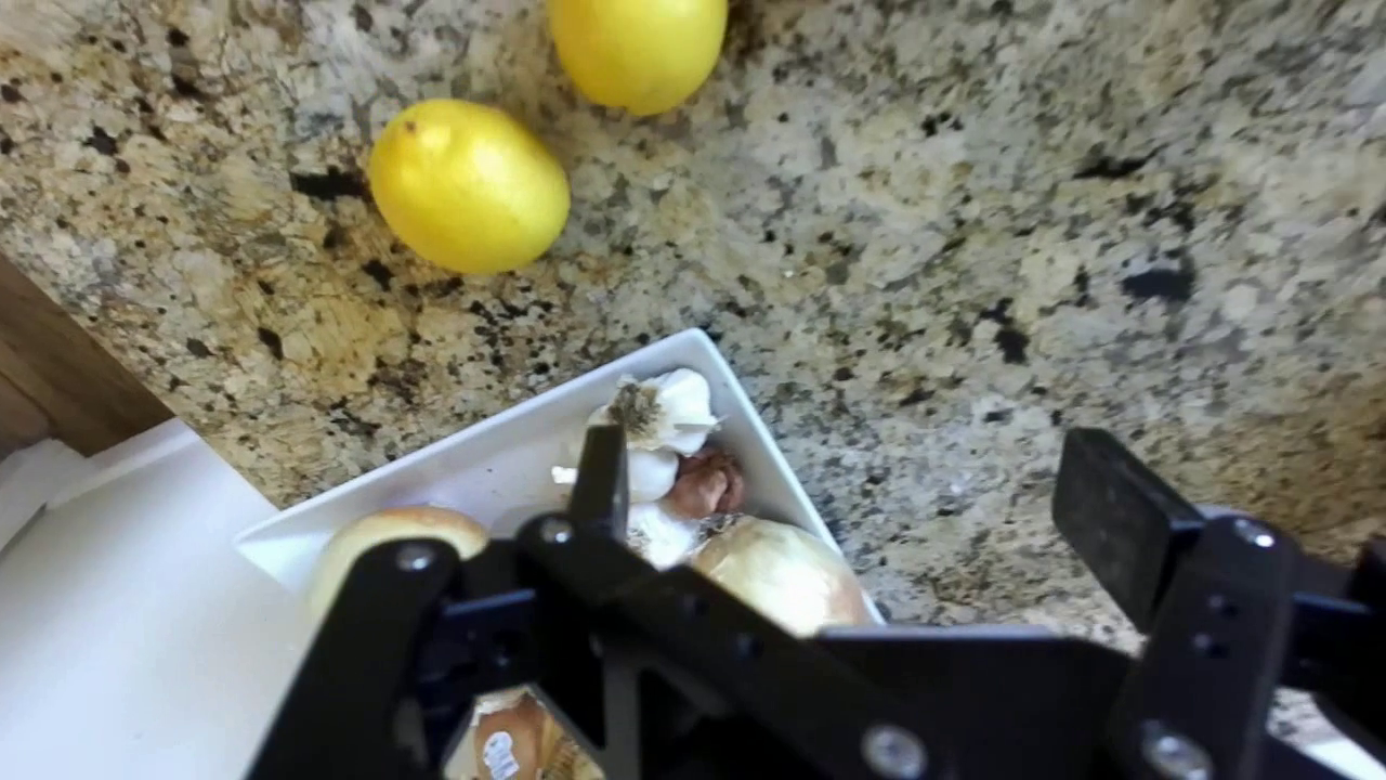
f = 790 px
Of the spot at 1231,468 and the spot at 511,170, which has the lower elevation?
The spot at 1231,468 is lower.
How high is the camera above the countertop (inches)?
It's 12.3 inches up.
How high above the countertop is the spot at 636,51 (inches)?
It's 2.2 inches up.
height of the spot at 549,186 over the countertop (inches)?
Its height is 1.6 inches.
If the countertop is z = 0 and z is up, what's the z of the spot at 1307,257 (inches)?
It's 0.0 inches up.
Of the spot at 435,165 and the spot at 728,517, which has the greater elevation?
It's the spot at 435,165.
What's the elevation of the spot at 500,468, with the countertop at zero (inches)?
It's 0.7 inches up.
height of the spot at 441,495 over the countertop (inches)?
It's 0.7 inches up.
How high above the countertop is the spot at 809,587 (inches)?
It's 3.0 inches up.
